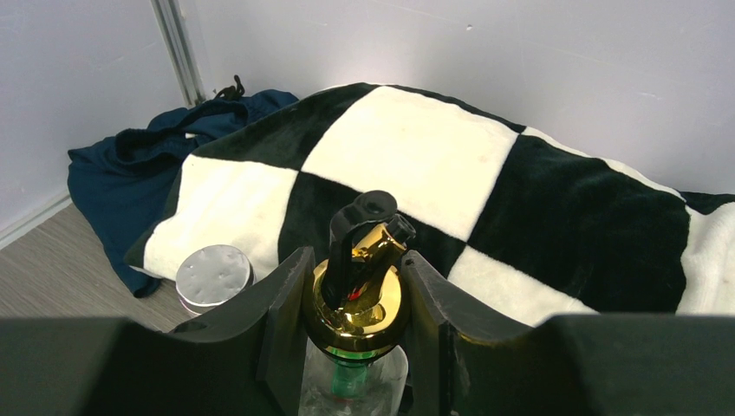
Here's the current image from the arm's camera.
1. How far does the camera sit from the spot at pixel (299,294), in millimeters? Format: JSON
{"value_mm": 107}
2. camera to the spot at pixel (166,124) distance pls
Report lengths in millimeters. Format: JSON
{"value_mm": 575}
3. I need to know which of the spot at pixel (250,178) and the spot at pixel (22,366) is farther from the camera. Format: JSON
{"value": "spot at pixel (250,178)"}
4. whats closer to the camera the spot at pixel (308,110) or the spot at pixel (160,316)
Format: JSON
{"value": "spot at pixel (308,110)"}
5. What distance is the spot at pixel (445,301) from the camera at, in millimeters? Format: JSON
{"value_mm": 91}
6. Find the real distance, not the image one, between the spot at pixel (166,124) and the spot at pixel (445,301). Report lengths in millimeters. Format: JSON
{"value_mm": 603}
